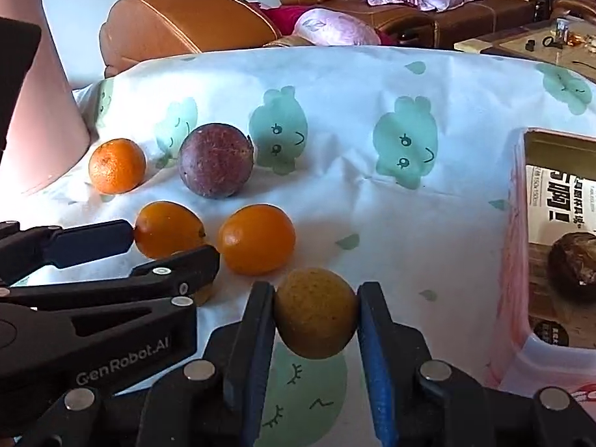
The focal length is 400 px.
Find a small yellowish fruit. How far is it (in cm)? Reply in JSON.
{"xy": [315, 313], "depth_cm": 10.6}
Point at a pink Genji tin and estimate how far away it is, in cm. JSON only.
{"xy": [523, 238], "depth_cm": 14.2}
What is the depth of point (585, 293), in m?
0.151
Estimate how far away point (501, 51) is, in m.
1.406
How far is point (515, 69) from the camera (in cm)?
24.3
